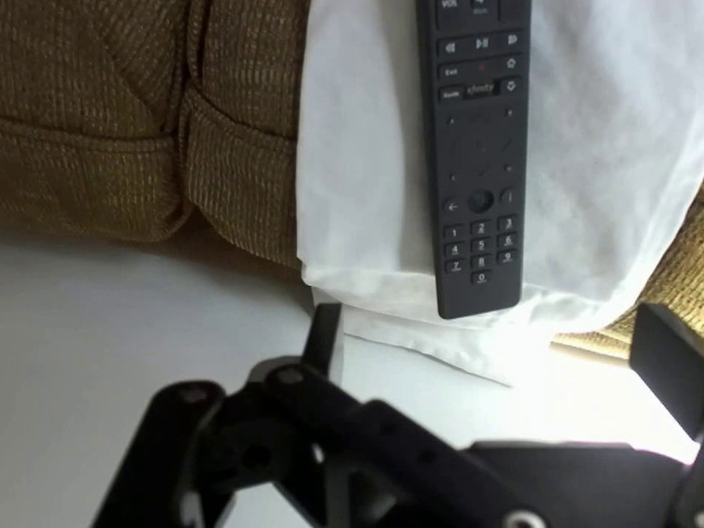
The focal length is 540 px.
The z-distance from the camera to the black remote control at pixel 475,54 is 219mm.
